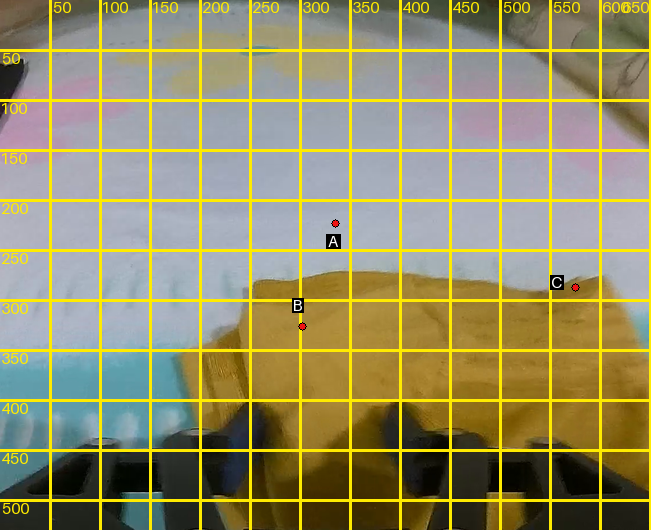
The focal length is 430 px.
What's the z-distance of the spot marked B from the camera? 0.165 metres
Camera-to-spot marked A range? 0.255 metres
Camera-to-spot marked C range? 0.198 metres
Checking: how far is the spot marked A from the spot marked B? 0.103 metres
